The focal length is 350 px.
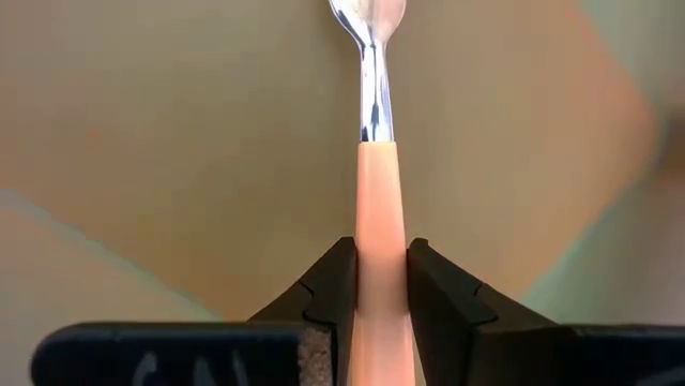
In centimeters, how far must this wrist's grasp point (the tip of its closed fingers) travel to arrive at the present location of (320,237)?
2.4

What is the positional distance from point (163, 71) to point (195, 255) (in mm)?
58

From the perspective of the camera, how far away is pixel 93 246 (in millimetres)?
107

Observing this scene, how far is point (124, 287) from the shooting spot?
112 mm

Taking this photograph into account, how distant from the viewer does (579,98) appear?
129 mm

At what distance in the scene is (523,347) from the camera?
0.047 m

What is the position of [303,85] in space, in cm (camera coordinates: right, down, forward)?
(-1.4, -3.4, 10.8)

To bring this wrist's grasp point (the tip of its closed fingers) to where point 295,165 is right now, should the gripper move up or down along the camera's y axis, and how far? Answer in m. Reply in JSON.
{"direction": "up", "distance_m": 0.028}

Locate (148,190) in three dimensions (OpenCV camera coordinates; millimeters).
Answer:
(-62, -1, 107)

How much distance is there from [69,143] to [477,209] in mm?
136

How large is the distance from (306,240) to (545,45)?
108 mm

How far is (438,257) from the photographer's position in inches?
3.51

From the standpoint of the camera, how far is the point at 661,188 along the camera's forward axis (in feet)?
0.482

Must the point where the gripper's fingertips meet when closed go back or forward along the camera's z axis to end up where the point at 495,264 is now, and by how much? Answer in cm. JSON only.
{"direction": "forward", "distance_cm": 3.1}

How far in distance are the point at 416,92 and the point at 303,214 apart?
0.184ft

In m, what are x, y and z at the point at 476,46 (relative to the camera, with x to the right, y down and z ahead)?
(0.044, -0.050, 0.116)

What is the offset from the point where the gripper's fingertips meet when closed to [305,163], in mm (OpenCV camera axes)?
(-24, -29, 5)

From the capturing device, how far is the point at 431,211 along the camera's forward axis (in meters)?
0.128

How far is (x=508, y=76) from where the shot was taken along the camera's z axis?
0.121 metres

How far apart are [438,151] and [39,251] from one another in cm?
13.1

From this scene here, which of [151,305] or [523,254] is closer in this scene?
[151,305]

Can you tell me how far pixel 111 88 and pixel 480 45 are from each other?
0.378 feet

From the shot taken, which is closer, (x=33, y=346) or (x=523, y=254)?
(x=33, y=346)

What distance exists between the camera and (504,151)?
0.421 feet

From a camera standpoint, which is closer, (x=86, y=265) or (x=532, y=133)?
(x=86, y=265)
